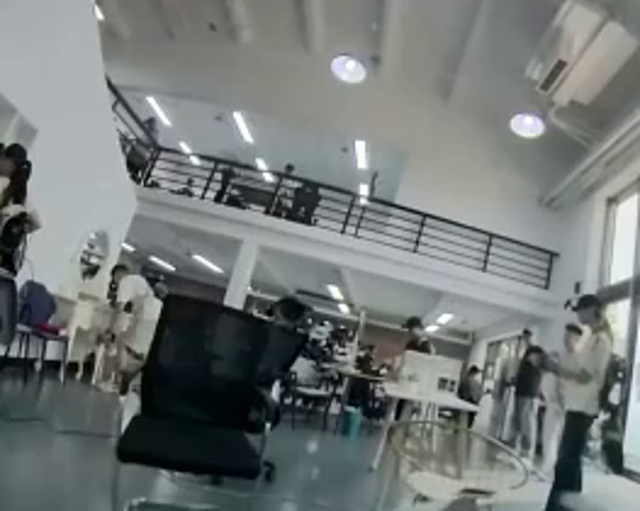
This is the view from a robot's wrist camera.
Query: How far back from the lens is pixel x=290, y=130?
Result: 7.181 m
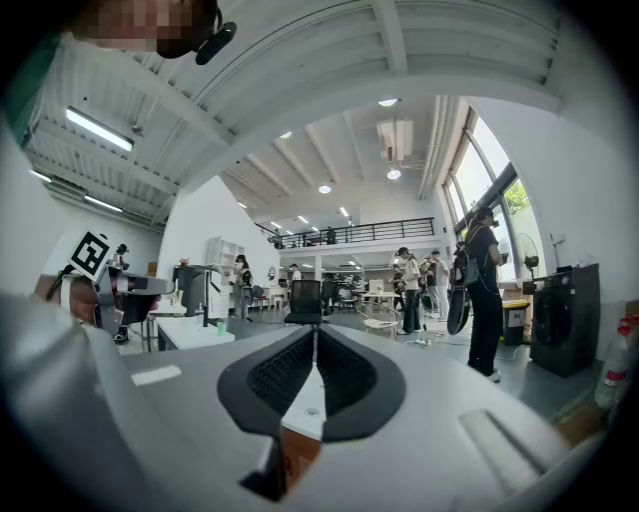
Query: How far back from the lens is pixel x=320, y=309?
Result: 2.186 m
